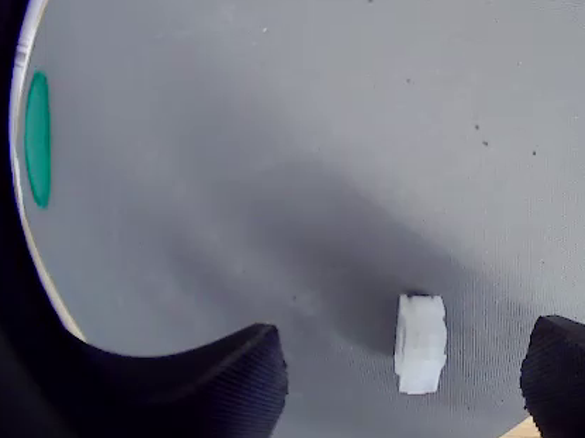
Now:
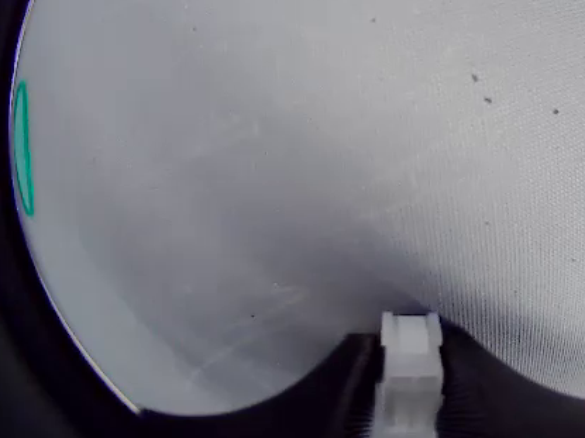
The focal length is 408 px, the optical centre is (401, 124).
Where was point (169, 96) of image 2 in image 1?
[234, 119]
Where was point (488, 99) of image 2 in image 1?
[486, 143]
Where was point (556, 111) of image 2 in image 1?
[534, 153]
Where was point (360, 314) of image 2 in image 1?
[381, 296]
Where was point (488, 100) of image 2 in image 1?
[486, 144]
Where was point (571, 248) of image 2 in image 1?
[543, 253]
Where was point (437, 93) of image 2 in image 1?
[451, 135]
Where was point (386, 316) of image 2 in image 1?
[403, 296]
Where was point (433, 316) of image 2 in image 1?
[437, 297]
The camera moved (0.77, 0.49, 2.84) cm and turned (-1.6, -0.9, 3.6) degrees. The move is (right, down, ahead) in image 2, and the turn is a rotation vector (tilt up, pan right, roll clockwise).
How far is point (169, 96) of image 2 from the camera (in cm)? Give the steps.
In image 1: (234, 119)
Lens distortion: too large to triangulate
Depth by eye ≈ 7.5 cm
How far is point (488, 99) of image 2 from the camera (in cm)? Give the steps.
In image 1: (486, 143)
Lens distortion: small
Corrected for the turn = (486, 143) rotated by (1.6, 0.9, -3.6) degrees = (493, 126)
Parallax in y = 126 − 99 = 27 px
Pixels from centre = 126 − 124 = 2 px
Depth = (focal length × move down − pixels from centre × move ahead) / parallax = (408 × 0.49 − 2 × 2.84) / 27 = (199.92 − 5.68) / 27 = 194.24 / 27 = 7.2 cm
